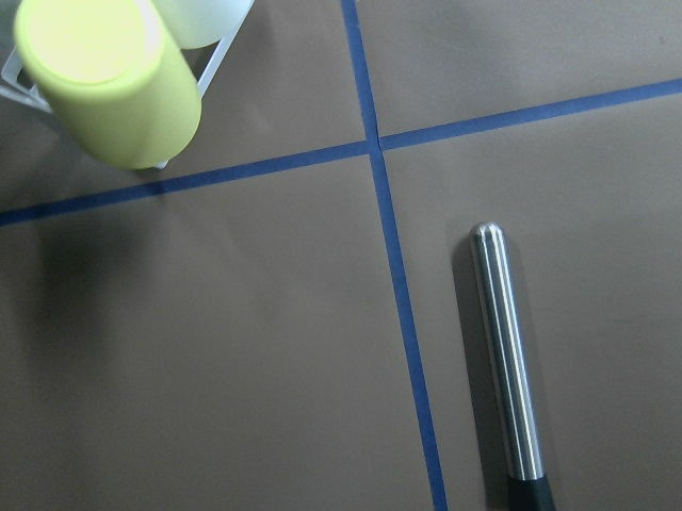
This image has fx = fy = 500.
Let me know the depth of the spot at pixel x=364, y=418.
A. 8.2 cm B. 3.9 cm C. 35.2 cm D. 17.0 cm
C
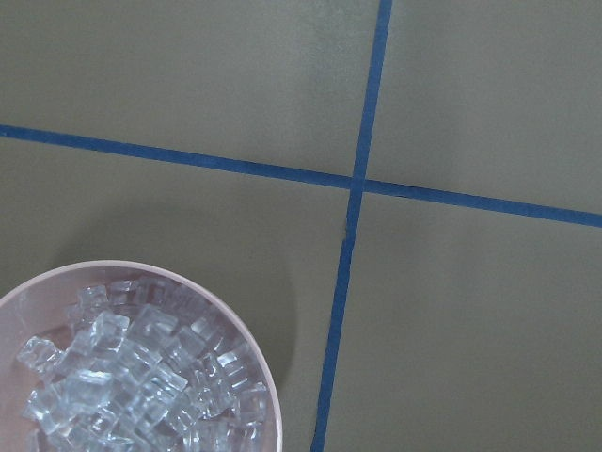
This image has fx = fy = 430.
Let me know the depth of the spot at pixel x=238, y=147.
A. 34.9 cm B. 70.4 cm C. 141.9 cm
A
